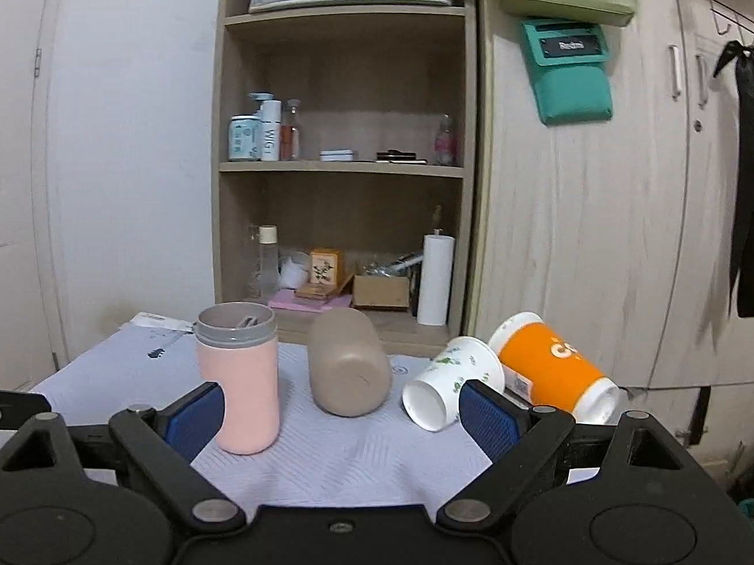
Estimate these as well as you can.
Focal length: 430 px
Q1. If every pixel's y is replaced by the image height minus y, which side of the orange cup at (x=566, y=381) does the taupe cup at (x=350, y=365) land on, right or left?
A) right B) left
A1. B

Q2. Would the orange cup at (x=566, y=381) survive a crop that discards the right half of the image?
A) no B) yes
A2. A

